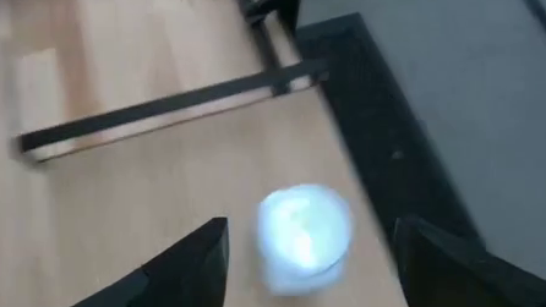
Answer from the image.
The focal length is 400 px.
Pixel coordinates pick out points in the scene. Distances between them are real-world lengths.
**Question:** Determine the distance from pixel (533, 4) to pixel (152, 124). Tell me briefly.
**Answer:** About 194 centimeters apart.

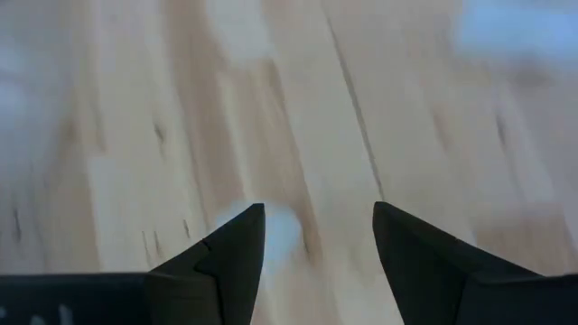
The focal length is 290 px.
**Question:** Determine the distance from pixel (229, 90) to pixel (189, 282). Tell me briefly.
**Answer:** About 19 centimeters apart.

